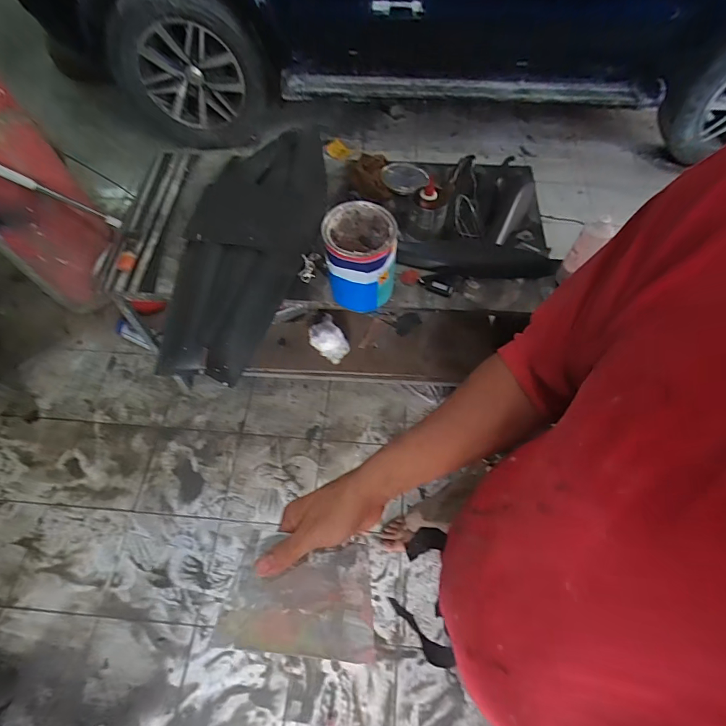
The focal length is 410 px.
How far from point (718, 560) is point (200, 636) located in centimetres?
148.7

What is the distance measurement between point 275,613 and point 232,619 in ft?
0.12

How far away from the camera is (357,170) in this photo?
4.635 feet

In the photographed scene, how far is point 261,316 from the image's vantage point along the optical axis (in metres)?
1.09

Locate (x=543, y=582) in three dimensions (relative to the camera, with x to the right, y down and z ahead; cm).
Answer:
(12.2, 14.9, 27.7)

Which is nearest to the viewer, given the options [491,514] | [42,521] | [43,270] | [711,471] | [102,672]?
[711,471]

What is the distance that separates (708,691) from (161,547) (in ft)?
5.23

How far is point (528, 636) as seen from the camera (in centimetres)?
28.6

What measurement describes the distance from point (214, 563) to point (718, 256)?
1.55 metres

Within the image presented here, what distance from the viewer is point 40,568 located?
1446mm

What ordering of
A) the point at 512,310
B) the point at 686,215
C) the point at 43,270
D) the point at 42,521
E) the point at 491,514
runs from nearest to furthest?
the point at 686,215
the point at 491,514
the point at 512,310
the point at 42,521
the point at 43,270

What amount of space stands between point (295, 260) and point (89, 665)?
1390mm

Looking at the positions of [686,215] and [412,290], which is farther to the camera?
[412,290]

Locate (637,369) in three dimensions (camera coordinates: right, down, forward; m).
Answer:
(0.154, 0.004, 0.230)

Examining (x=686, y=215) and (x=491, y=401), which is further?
(x=491, y=401)

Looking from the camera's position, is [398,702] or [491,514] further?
[398,702]

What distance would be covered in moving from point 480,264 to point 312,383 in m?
0.88

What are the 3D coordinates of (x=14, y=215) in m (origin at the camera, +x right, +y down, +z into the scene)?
(-1.418, -0.600, 1.664)

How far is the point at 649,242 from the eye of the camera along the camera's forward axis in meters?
0.23

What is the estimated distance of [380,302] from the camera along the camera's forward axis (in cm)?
107.9

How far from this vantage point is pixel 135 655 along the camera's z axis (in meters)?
1.25

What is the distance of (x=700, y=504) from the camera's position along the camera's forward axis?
18.4 centimetres

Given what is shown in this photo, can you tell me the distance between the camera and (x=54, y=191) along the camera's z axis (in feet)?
5.64
